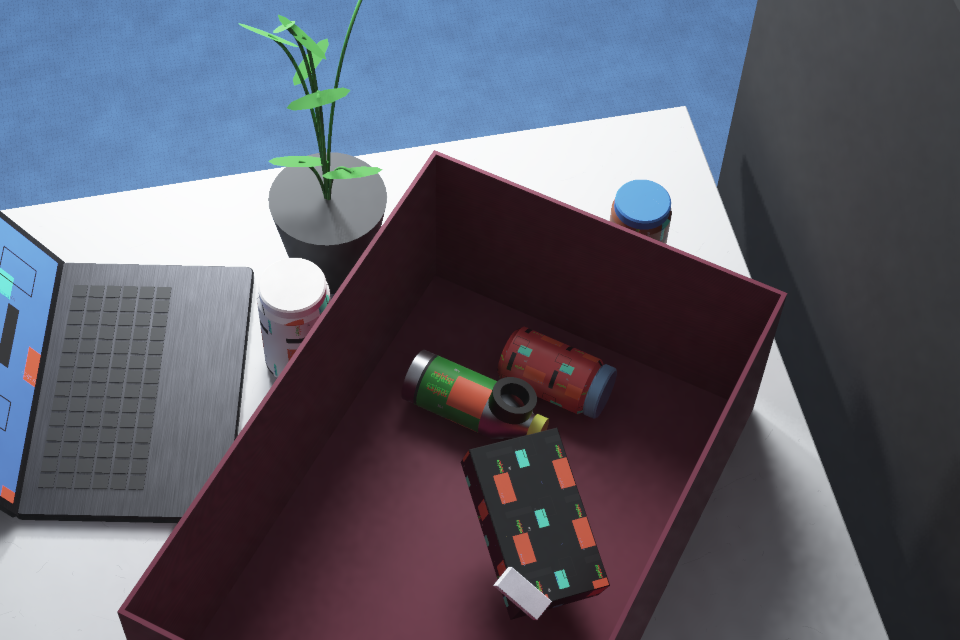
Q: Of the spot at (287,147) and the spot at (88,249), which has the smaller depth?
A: spot at (88,249)
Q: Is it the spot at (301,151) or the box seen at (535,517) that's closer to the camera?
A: box seen at (535,517)
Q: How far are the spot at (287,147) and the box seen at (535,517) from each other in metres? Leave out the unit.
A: 1.40
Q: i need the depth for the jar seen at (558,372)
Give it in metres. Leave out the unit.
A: 1.86
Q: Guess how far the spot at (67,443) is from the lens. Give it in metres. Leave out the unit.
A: 1.85
